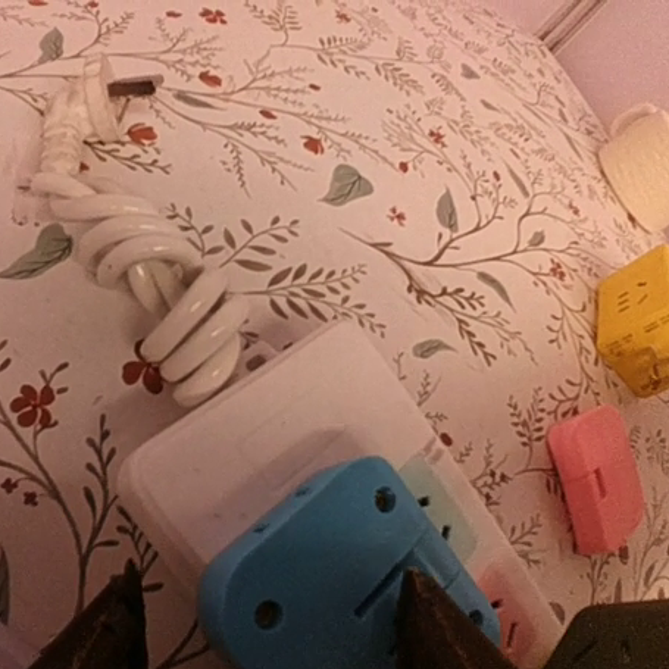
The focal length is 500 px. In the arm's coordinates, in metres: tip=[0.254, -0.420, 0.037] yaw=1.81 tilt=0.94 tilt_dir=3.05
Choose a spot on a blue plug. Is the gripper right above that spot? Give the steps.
Blue plug: at (297, 599)
Where the gripper would land: (270, 599)
Error right in the picture ≈ 0.001 m
Error up in the picture ≈ 0.002 m
Picture right, in the arm's axes = (cos(yaw), sin(yaw)) = (cos(1.81), sin(1.81)) = (-0.237, 0.972)
Picture up, in the arm's axes = (-sin(yaw), cos(yaw)) = (-0.972, -0.237)
Move = error right · picture right + error up · picture up = 0.001 · (-0.237, 0.972) + 0.002 · (-0.972, -0.237) = (-0.002, 0.000) m
Target = tip + move = (0.254, -0.420) + (-0.002, 0.000) = (0.252, -0.420) m
Length of the move = √((-0.002)² + 0.000²) = 0.002 m
Lined up (within 0.02 m)? 0.002 < 0.02, so yes
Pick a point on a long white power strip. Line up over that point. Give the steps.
Long white power strip: at (327, 405)
Where the gripper would land: (270, 599)
Error right in the picture ≈ 0.019 m
Error up in the picture ≈ 0.047 m
Picture right, in the arm's axes = (cos(yaw), sin(yaw)) = (cos(1.81), sin(1.81)) = (-0.237, 0.972)
Picture up, in the arm's axes = (-sin(yaw), cos(yaw)) = (-0.972, -0.237)
Move = error right · picture right + error up · picture up = 0.019 · (-0.237, 0.972) + 0.047 · (-0.972, -0.237) = (-0.050, 0.007) m
Target = tip + move = (0.254, -0.420) + (-0.050, 0.007) = (0.204, -0.413) m
Length of the move = √((-0.050)² + 0.007²) = 0.050 m
Lined up before the move (within 0.02 m)? 0.050 ≥ 0.02, so no
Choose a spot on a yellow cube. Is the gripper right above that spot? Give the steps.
Yellow cube: at (653, 319)
Where the gripper would land: (270, 599)
Error right in the picture ≈ 0.222 m
Error up in the picture ≈ 0.110 m
Picture right, in the arm's axes = (cos(yaw), sin(yaw)) = (cos(1.81), sin(1.81)) = (-0.237, 0.972)
Picture up, in the arm's axes = (-sin(yaw), cos(yaw)) = (-0.972, -0.237)
Move = error right · picture right + error up · picture up = 0.222 · (-0.237, 0.972) + 0.110 · (-0.972, -0.237) = (-0.160, 0.190) m
Target = tip + move = (0.254, -0.420) + (-0.160, 0.190) = (0.094, -0.230) m
Length of the move = √((-0.160)² + 0.190²) = 0.248 m
Lined up (within 0.02 m)? 0.248 ≥ 0.02, so no
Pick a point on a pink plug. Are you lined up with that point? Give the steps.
Pink plug: at (588, 444)
Where the gripper would land: (270, 599)
Error right in the picture ≈ 0.164 m
Error up in the picture ≈ 0.047 m
Picture right, in the arm's axes = (cos(yaw), sin(yaw)) = (cos(1.81), sin(1.81)) = (-0.237, 0.972)
Picture up, in the arm's axes = (-sin(yaw), cos(yaw)) = (-0.972, -0.237)
Move = error right · picture right + error up · picture up = 0.164 · (-0.237, 0.972) + 0.047 · (-0.972, -0.237) = (-0.085, 0.148) m
Target = tip + move = (0.254, -0.420) + (-0.085, 0.148) = (0.169, -0.272) m
Length of the move = √((-0.085)² + 0.148²) = 0.171 m
Lined up (within 0.02 m)? 0.171 ≥ 0.02, so no
